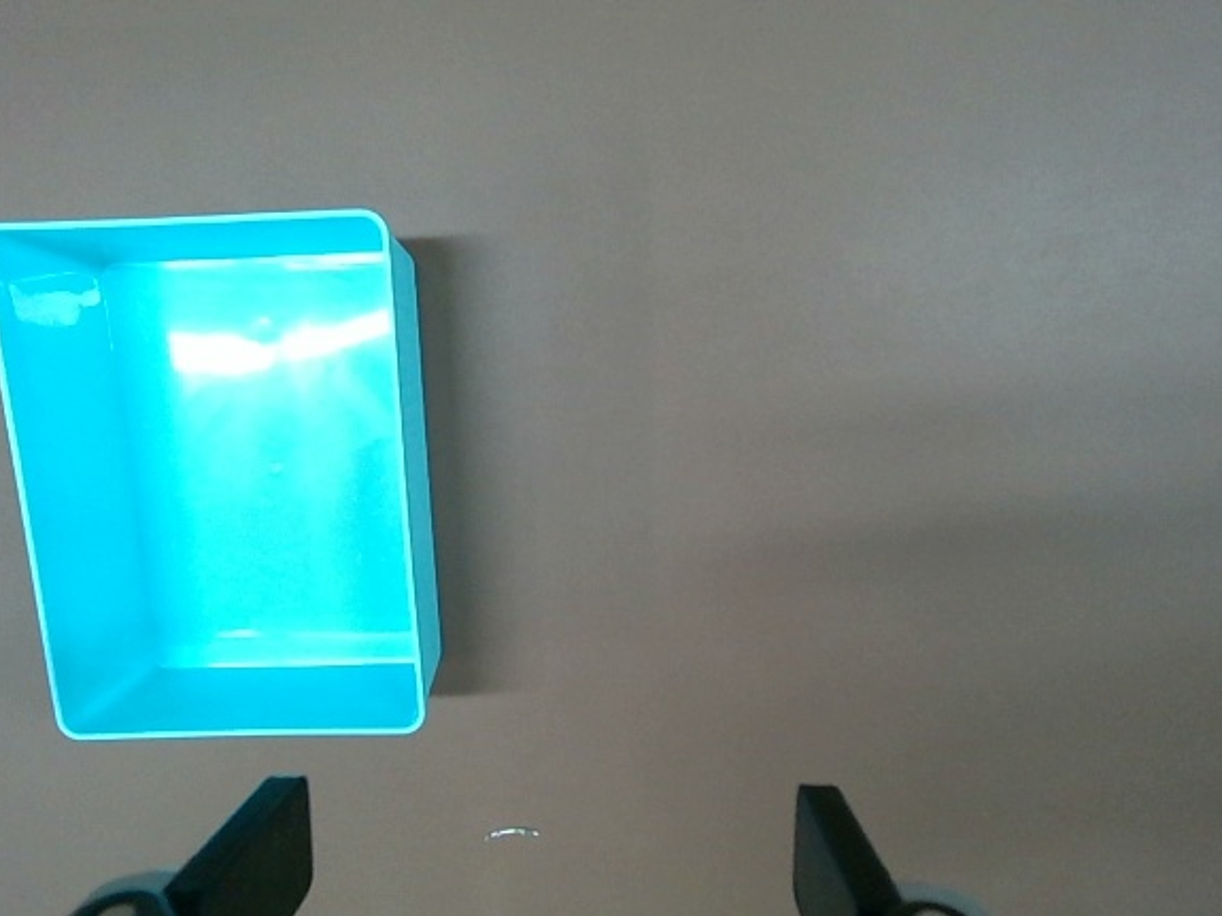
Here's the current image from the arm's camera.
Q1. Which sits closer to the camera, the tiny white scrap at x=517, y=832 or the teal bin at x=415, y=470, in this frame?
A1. the teal bin

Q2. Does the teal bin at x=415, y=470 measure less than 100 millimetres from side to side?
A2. no

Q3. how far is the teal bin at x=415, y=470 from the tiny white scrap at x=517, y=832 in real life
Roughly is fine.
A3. 12 inches

